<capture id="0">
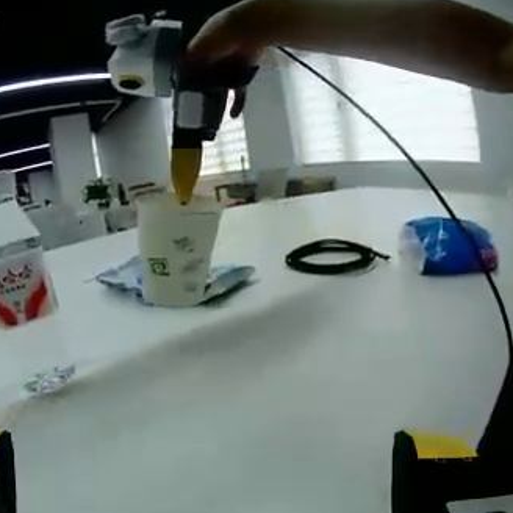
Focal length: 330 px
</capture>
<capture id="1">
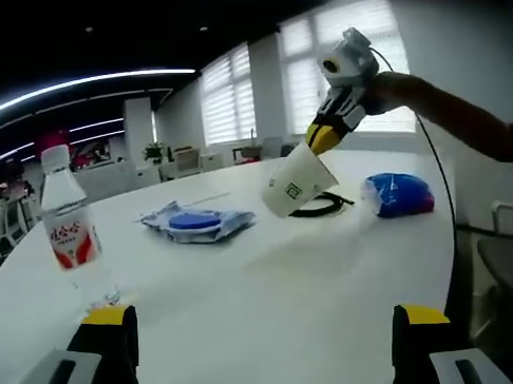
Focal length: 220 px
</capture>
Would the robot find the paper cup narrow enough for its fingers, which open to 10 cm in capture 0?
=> yep
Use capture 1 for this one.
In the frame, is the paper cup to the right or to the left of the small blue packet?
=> right
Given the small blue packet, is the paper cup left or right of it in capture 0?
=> left
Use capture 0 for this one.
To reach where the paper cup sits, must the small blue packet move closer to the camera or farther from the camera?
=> closer
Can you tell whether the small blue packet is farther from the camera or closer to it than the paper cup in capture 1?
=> farther
